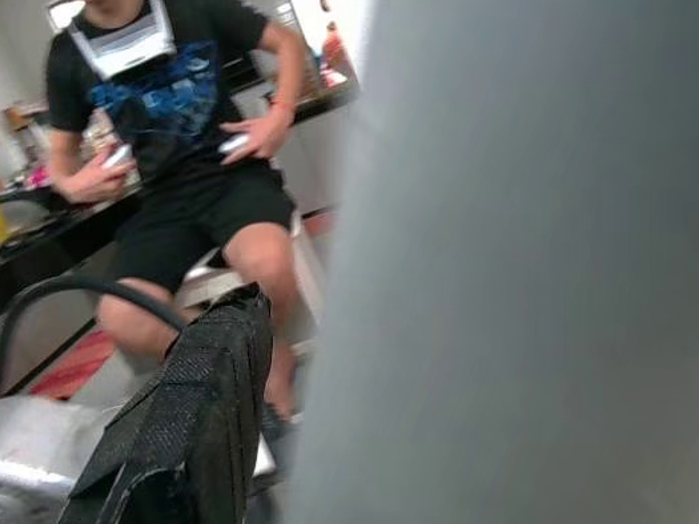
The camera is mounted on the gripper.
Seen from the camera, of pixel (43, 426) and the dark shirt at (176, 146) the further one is the dark shirt at (176, 146).
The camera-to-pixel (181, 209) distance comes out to 38.6 in.
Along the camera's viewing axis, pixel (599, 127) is 1.6 in out.
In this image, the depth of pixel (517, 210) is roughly 1.7 in.
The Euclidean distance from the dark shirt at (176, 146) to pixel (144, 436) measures 38.9 in.
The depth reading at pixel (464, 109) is 1.6 in.
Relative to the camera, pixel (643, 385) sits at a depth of 2.0 in.
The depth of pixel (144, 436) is 2.7 in.
